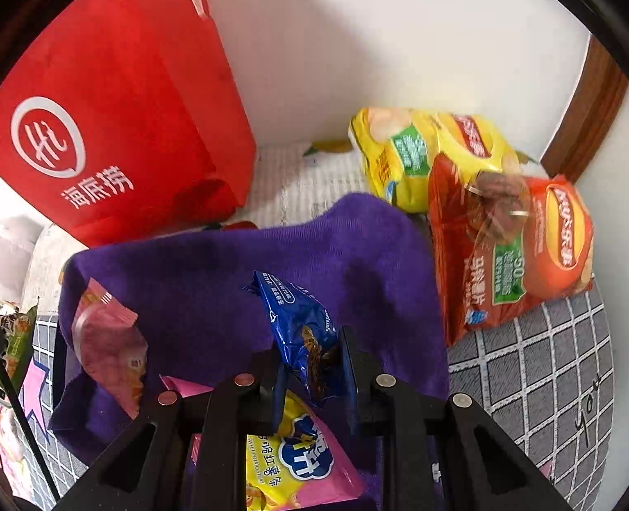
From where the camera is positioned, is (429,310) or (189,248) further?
(189,248)

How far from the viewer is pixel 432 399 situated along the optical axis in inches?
2.69

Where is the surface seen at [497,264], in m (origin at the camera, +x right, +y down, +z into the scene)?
(0.114, 0.004, 0.127)

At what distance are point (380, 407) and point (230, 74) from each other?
258 millimetres

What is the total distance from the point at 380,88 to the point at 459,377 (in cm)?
27.2

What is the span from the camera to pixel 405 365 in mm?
121

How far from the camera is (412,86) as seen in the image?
0.21 meters

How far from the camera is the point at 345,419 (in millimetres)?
133

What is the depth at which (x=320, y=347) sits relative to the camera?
10.0cm

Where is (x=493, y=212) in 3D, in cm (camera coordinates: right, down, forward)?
(10.8, -2.8, 12.3)

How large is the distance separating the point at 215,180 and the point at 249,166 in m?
0.07

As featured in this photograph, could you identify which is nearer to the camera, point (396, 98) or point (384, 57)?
point (384, 57)

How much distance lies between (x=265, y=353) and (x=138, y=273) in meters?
0.16

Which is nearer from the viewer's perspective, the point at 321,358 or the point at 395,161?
the point at 321,358

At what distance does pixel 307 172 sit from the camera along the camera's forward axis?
0.782ft

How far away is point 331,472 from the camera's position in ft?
0.30

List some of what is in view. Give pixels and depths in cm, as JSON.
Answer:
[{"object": "pink-yellow snack pack", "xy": [306, 460], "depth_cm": 8.6}]

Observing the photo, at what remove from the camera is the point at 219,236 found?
0.556 feet
